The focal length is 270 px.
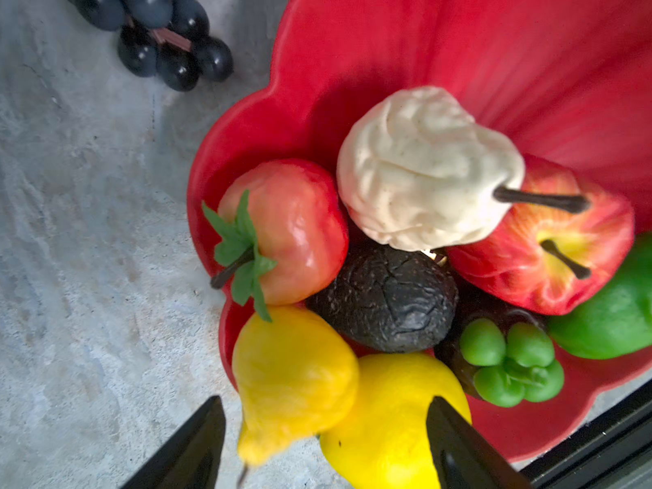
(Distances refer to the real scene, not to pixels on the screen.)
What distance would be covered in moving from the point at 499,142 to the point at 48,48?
0.721 ft

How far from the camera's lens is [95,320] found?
187 mm

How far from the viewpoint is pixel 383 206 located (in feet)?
0.35

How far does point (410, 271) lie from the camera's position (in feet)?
0.43

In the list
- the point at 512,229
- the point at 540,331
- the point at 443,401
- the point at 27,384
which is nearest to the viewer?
the point at 443,401

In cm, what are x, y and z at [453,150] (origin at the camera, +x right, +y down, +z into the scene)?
(4.0, -2.8, 8.7)

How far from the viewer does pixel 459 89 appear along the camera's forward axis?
0.487 feet

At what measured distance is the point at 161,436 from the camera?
216mm

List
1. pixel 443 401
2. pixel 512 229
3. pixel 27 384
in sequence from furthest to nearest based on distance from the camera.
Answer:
pixel 27 384, pixel 512 229, pixel 443 401

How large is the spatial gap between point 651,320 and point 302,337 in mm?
158

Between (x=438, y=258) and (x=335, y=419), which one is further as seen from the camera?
(x=438, y=258)

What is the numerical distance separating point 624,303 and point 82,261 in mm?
299

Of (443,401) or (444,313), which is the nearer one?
(443,401)

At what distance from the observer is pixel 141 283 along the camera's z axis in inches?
7.15

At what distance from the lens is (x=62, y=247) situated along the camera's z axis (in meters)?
0.17

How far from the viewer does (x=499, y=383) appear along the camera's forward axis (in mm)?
136

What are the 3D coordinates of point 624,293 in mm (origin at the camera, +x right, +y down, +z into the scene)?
(137, 21, 125)

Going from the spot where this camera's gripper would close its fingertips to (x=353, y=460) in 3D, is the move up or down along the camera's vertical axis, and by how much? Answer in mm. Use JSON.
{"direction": "down", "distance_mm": 41}

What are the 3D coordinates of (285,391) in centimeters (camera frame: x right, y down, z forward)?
(-1.6, 5.3, 10.5)

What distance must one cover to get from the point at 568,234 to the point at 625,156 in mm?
79

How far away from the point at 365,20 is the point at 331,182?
0.06 metres

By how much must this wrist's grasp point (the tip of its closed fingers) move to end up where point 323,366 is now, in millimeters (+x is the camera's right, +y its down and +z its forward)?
(-1, -6, 15)

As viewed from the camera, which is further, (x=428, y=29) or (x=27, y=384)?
(x=27, y=384)

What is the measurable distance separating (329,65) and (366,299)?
10.1 centimetres

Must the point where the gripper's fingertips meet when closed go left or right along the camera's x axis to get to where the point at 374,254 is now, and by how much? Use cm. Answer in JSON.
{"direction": "right", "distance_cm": 2.4}

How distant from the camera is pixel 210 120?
0.16 metres

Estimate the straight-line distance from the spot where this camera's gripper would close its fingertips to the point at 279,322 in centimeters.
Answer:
3.5
